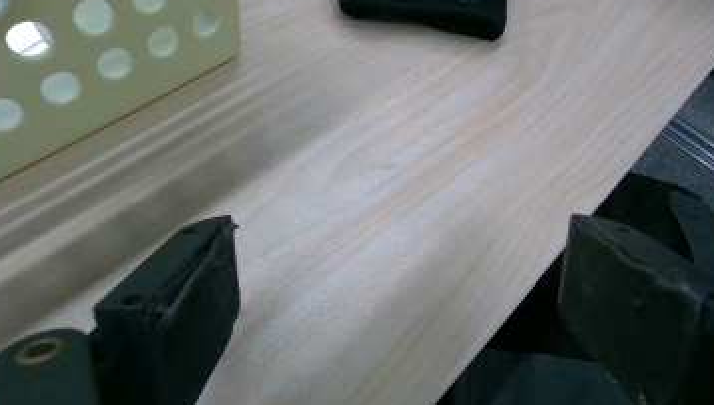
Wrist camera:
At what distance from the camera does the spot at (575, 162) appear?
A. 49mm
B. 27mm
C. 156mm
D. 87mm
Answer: C
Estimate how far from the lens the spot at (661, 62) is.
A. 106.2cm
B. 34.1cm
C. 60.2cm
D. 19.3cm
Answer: D
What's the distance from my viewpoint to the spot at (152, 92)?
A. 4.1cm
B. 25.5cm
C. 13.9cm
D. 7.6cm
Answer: C
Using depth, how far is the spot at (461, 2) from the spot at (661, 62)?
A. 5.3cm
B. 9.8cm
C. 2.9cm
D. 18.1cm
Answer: B
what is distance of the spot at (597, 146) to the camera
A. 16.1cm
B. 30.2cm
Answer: A
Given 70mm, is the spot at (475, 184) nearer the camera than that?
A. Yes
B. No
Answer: B
